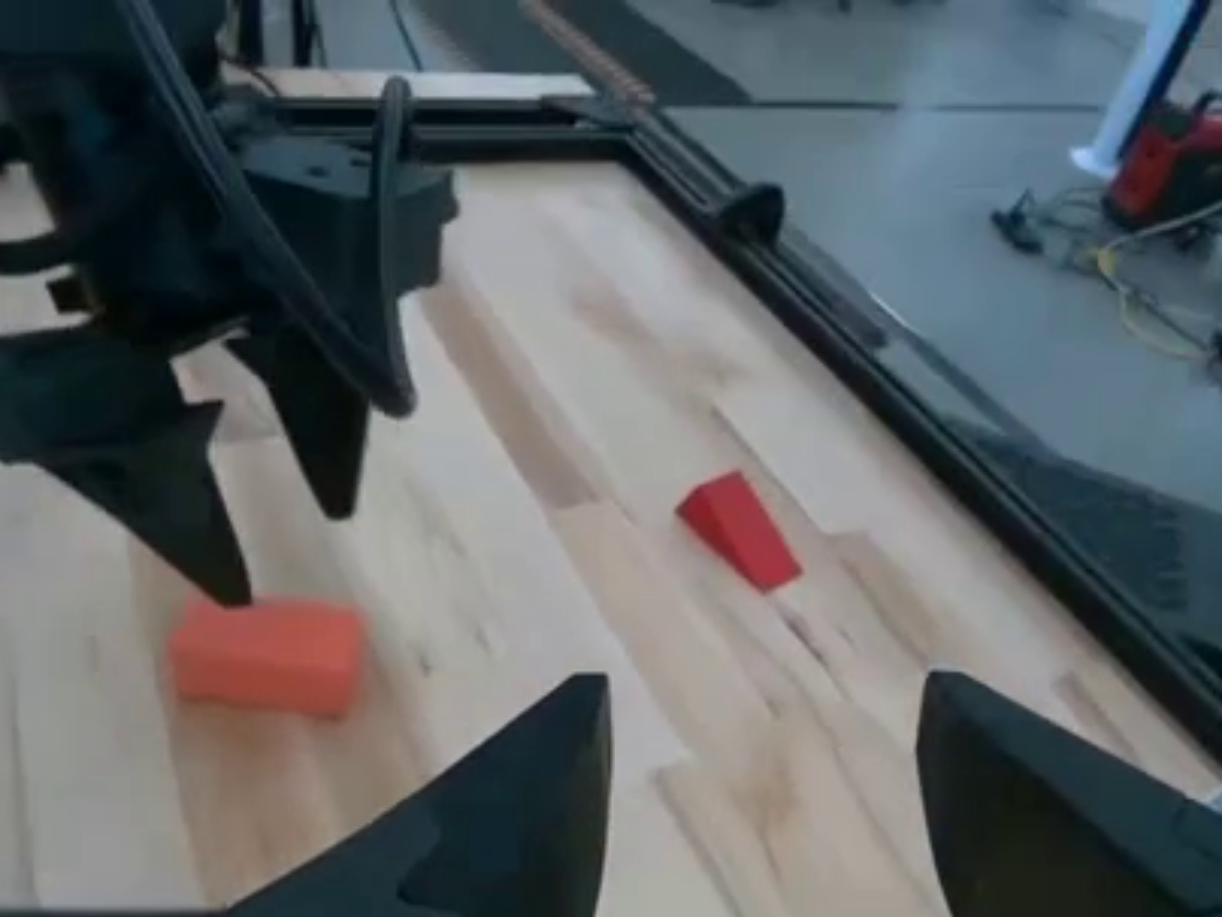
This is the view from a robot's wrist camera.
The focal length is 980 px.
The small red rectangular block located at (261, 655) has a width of 38 mm.
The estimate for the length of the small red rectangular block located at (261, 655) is 64 mm.
